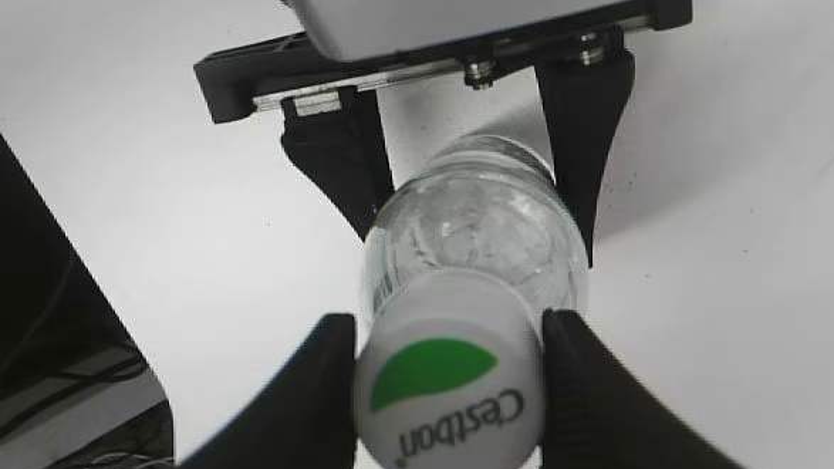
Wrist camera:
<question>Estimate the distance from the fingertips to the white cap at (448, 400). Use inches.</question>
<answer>0.8 in.</answer>
